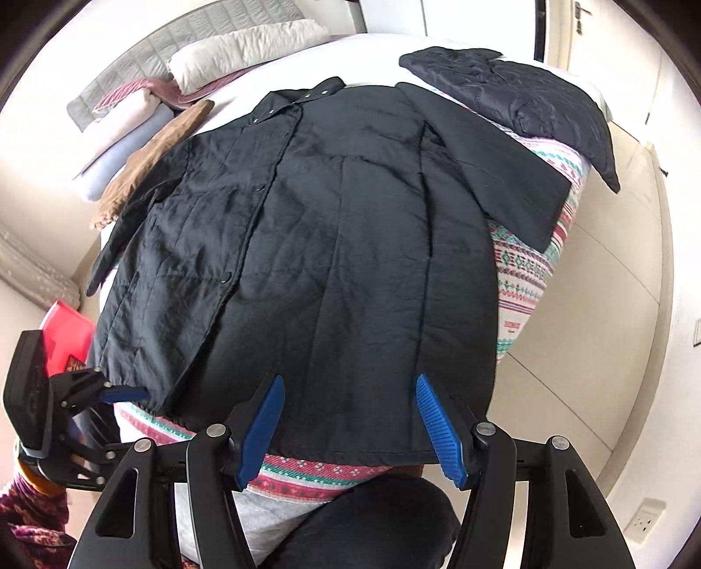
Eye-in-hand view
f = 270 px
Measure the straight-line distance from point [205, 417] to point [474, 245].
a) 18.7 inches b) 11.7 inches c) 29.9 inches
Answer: b
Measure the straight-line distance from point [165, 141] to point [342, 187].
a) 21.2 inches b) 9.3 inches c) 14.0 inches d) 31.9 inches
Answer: d
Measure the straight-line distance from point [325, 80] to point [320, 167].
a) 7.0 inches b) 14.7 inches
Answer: b
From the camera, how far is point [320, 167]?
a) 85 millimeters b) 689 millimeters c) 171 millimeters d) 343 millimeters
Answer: d
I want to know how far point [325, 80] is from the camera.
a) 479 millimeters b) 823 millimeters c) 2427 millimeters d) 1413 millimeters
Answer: a
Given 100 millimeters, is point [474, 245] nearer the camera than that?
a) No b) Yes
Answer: a
